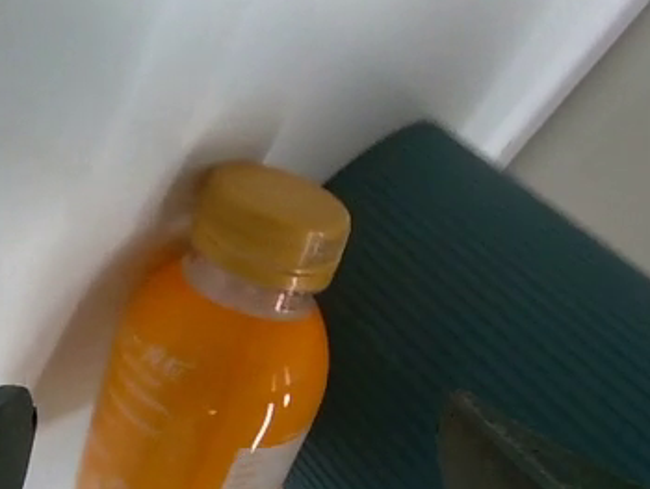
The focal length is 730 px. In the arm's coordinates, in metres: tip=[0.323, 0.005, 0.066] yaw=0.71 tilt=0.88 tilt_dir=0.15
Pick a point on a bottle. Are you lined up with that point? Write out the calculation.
Bottle: at (220, 356)
Where the gripper would land if it went straight down: (66, 240)
Offset right in the image ~ 0.008 m
Offset up in the image ~ -0.026 m
Image right, in the arm's axes = (cos(yaw), sin(yaw)) = (cos(0.71), sin(0.71)) = (0.758, 0.652)
Image up, in the arm's axes = (-sin(yaw), cos(yaw)) = (-0.652, 0.758)
Move = offset right * image right + offset up * image up = 0.008 * (0.758, 0.652) + (-0.026) * (-0.652, 0.758) = (0.023, -0.014) m
New position = tip + move = (0.323, 0.005) + (0.023, -0.014) = (0.346, -0.009) m
Length of the move = sqrt(0.023**2 + (-0.014)**2) = 0.027 m
Lined up (within 0.02 m)? 0.027 >= 0.02, so no
